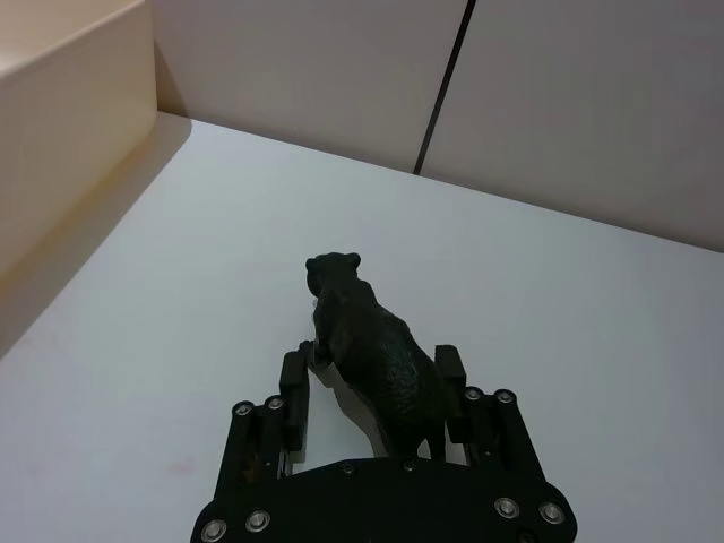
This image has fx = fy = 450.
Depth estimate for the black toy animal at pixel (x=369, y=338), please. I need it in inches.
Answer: Along the camera's viewing axis, the black toy animal at pixel (x=369, y=338) is 5.8 in out.
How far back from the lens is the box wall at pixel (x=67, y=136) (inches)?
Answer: The distance between the lens and the box wall at pixel (x=67, y=136) is 7.2 in.
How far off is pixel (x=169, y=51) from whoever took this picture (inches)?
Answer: The z-distance from the camera to pixel (x=169, y=51) is 10.6 in.
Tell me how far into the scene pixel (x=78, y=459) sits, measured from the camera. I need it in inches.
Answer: From the viewpoint of this photo, pixel (x=78, y=459) is 5.7 in away.
